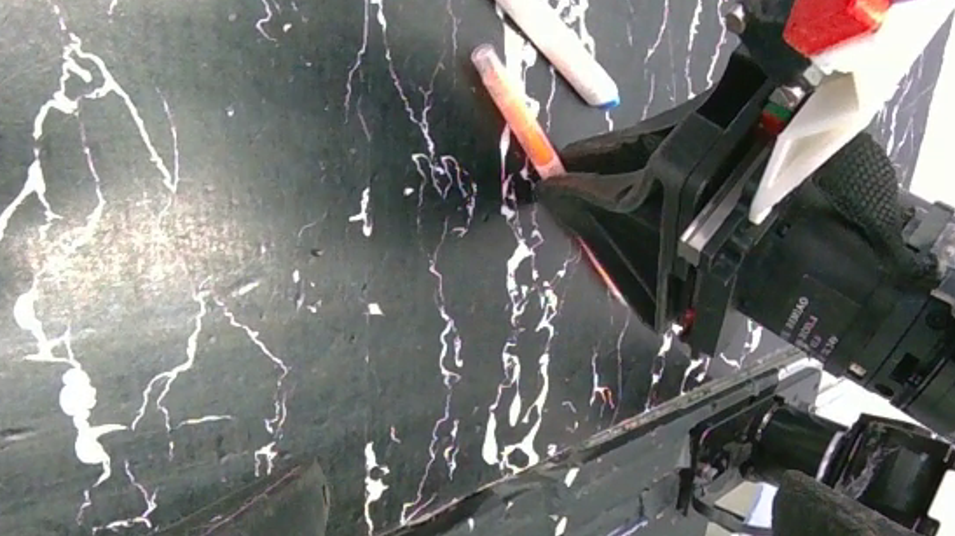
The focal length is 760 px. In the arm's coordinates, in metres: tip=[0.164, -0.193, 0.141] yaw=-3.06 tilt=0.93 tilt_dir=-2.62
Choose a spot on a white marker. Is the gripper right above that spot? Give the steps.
White marker: at (538, 13)
Where the gripper would land: (214, 303)
Error right in the picture ≈ 0.138 m
Error up in the picture ≈ 0.069 m
Picture right, in the arm's axes = (cos(yaw), sin(yaw)) = (cos(-3.06), sin(-3.06)) = (-0.997, -0.082)
Picture up, in the arm's axes = (-sin(yaw), cos(yaw)) = (0.082, -0.997)
Move = error right × picture right + error up × picture up = 0.138 × (-0.997, -0.082) + 0.069 × (0.082, -0.997) = (-0.132, -0.080) m
Target = tip + move = (0.164, -0.193) + (-0.132, -0.080) = (0.032, -0.273) m
Length of the move = √((-0.132)² + (-0.080)²) = 0.154 m
Lined up (within 0.02 m)? 0.154 ≥ 0.02, so no
